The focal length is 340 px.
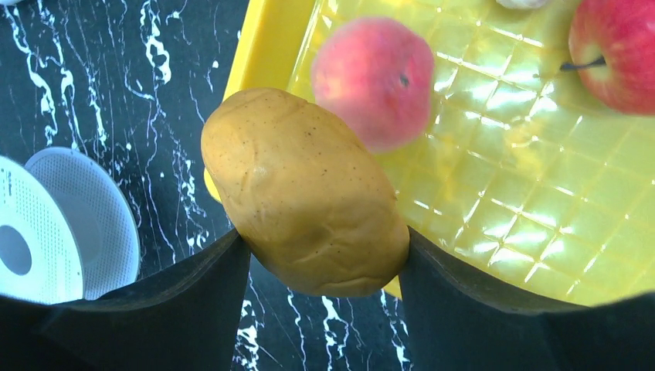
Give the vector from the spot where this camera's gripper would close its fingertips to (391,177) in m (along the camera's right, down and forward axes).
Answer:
(0.051, -0.028, 0.111)

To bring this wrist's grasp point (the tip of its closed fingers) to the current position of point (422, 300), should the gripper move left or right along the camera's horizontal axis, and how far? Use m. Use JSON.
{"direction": "right", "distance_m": 0.032}

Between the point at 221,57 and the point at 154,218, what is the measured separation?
183 millimetres

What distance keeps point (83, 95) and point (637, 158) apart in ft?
1.58

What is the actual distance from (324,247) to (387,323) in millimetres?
213

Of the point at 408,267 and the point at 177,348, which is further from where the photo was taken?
the point at 408,267

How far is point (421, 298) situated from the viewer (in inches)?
4.29

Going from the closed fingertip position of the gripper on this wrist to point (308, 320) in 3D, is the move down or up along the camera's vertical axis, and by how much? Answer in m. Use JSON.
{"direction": "down", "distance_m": 0.106}

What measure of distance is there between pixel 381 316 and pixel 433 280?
0.21 m

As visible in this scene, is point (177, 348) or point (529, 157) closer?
point (177, 348)

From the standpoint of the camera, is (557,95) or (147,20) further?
(147,20)

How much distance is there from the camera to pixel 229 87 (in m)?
0.22

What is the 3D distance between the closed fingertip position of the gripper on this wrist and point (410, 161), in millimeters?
128

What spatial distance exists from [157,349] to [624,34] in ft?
0.70

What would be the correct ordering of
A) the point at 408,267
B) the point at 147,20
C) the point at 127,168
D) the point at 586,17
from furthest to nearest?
the point at 127,168
the point at 147,20
the point at 586,17
the point at 408,267

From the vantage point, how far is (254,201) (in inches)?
4.08

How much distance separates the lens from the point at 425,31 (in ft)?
0.76

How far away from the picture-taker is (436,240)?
10.17 inches

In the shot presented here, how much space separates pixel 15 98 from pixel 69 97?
8.8 centimetres

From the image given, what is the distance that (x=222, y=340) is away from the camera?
10.7 cm

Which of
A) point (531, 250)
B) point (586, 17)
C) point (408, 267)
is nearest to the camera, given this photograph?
point (408, 267)

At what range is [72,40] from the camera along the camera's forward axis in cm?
33.8

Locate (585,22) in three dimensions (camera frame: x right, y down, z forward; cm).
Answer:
(13.1, -8.4, 16.8)

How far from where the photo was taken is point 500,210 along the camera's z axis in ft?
0.79

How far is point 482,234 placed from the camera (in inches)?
9.72

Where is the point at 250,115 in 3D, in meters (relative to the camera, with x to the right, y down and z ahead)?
(-0.024, -0.023, 0.105)

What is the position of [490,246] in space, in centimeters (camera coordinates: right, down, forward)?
(12.0, 4.2, 24.7)
